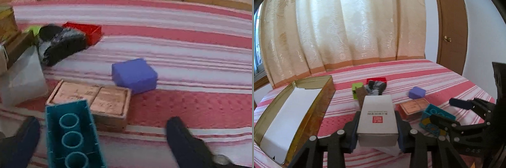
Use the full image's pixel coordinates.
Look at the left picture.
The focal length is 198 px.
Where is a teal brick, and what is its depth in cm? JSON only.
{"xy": [76, 150], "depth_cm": 11.1}
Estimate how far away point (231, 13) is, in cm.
42.5
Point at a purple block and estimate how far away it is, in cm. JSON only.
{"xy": [133, 76], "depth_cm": 20.0}
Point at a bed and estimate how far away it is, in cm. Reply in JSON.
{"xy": [228, 69], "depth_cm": 23.3}
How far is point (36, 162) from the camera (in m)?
0.14
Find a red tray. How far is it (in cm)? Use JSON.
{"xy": [84, 30], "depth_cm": 29.9}
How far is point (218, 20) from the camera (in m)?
0.38
